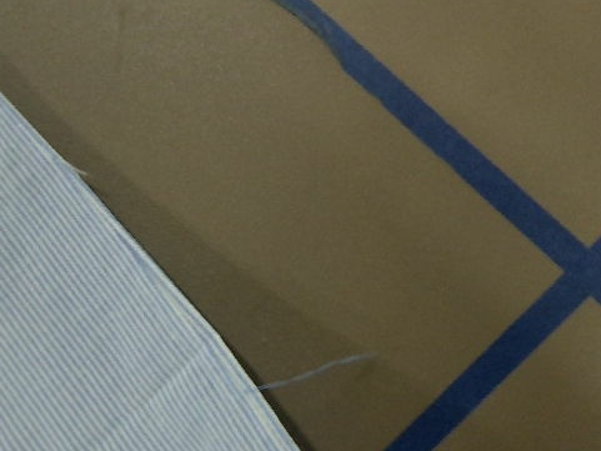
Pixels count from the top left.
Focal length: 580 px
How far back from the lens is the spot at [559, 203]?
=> 0.182 m.
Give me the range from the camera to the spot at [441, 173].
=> 0.189 m.
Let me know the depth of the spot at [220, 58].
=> 0.206 m.
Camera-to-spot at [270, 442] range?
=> 0.181 m.
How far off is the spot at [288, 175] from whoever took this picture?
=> 0.197 m.
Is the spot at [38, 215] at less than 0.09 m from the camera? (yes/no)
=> No.
